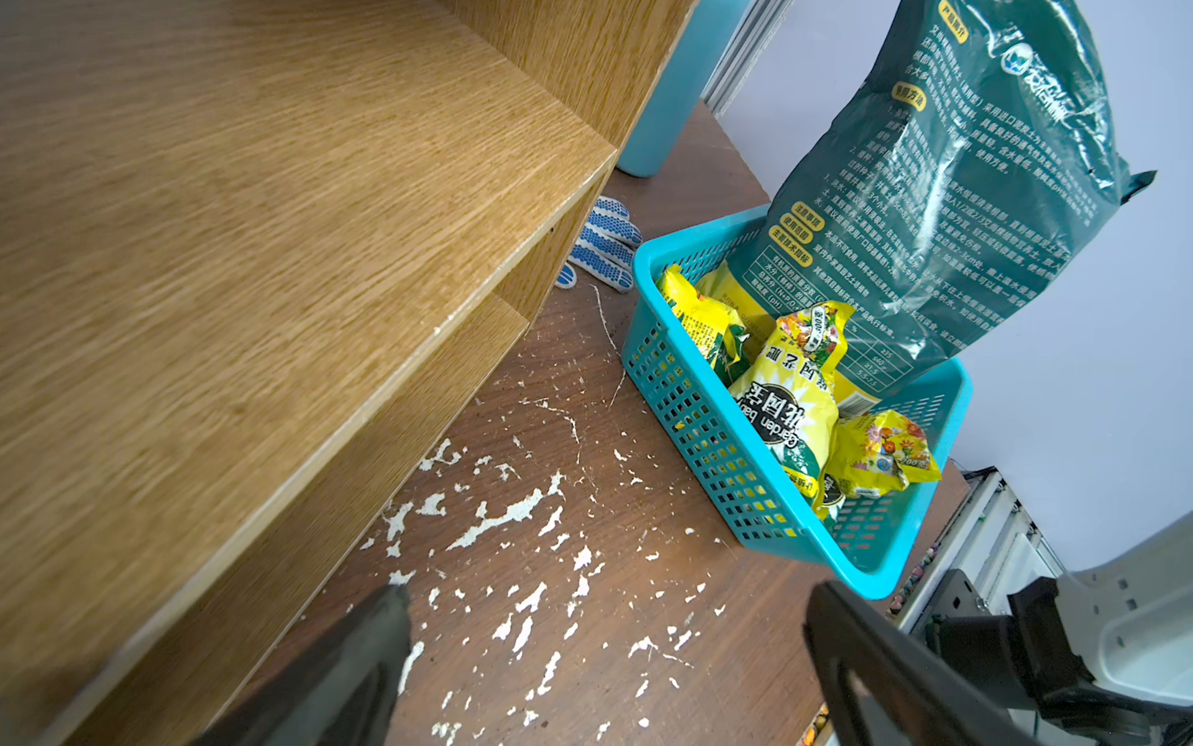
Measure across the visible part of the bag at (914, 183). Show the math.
Physical size: about 18.4 cm
Edges: (842, 111), (1031, 299)
Size in the image = sqrt((1031 - 842)^2 + (299 - 111)^2) = 267 px
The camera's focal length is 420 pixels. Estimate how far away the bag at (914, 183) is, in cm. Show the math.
Depth = focal length * physical size / size in the image = 420 * 18.4 / 267 = 28.9 cm
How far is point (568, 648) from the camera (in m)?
0.260
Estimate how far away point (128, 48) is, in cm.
12.5
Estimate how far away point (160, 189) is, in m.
0.111
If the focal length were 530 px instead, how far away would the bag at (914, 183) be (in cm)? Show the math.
Depth = focal length * physical size / size in the image = 530 * 18.4 / 267 = 36.5 cm
